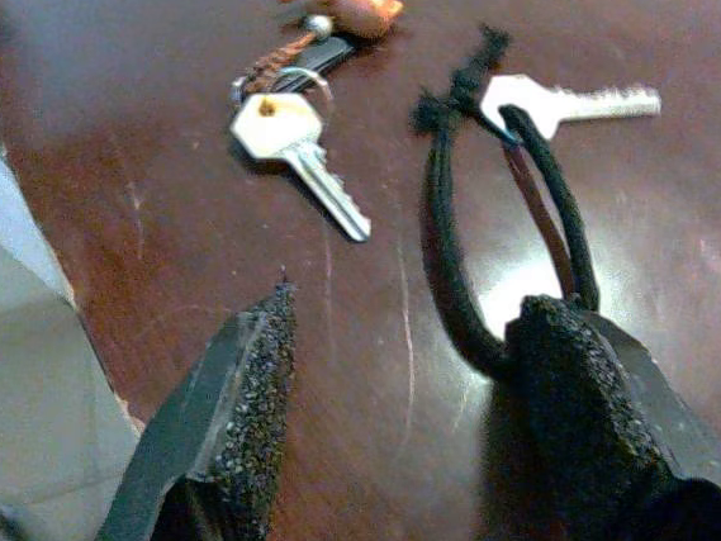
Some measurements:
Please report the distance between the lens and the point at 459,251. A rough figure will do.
approx. 0.12 metres
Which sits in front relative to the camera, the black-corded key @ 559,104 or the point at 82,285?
the point at 82,285
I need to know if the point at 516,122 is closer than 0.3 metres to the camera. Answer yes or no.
yes
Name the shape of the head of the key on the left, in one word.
Hexagonal
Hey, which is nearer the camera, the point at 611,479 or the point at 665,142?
the point at 611,479
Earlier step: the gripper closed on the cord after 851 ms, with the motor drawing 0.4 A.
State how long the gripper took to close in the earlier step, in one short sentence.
The gripper took 851 ms to close.
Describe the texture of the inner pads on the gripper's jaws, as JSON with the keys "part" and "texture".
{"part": "inner jaw pads", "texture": "rough and grainy"}
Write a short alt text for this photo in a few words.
Gripper jaws near two keys on a table
